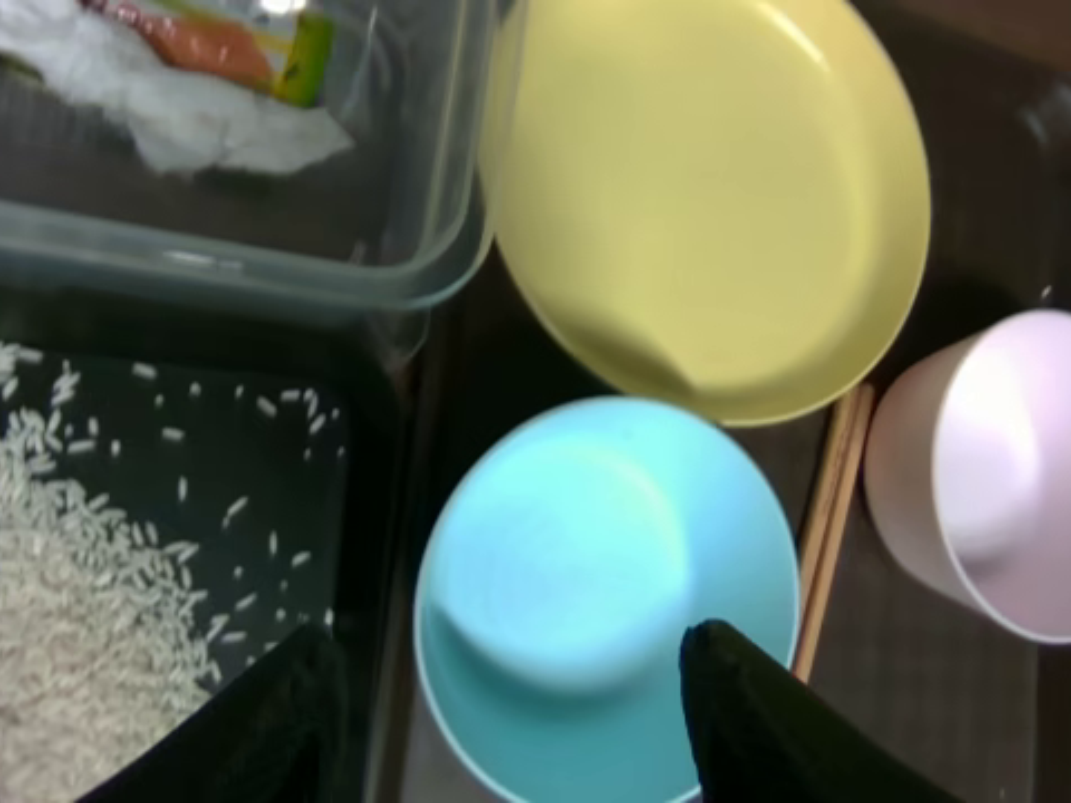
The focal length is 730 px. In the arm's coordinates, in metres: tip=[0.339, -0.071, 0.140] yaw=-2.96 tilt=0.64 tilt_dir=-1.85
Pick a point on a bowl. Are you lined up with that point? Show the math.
Bowl: pixel (1020, 469)
Going straight down, the gripper lands at: (363, 553)
Gap right in the picture: about 0.274 m
Gap up in the picture: about 0.029 m
Picture right, in the arm's axes = (cos(yaw), sin(yaw)) = (cos(-2.96), sin(-2.96)) = (-0.984, -0.181)
Picture up, in the arm's axes = (-sin(yaw), cos(yaw)) = (0.181, -0.984)
Move = gap right * picture right + gap up * picture up = 0.274 * (-0.984, -0.181) + 0.029 * (0.181, -0.984) = (-0.264, -0.078) m
Target = tip + move = (0.339, -0.071) + (-0.264, -0.078) = (0.075, -0.149) m
Distance to move = sqrt((-0.264)^2 + (-0.078)^2) = 0.275 m
Lined up (within 0.02 m)? 0.275 >= 0.02, so no
